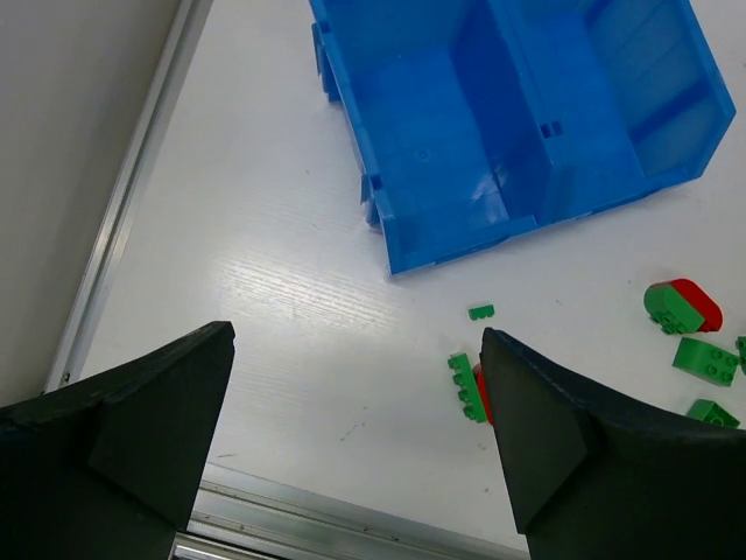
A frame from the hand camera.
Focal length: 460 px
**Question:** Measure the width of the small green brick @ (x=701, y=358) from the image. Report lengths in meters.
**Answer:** It measures about 0.033 m.

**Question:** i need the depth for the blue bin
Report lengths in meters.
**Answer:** That's 0.406 m.

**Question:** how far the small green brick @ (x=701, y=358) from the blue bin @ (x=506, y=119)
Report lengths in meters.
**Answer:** It's about 0.296 m.

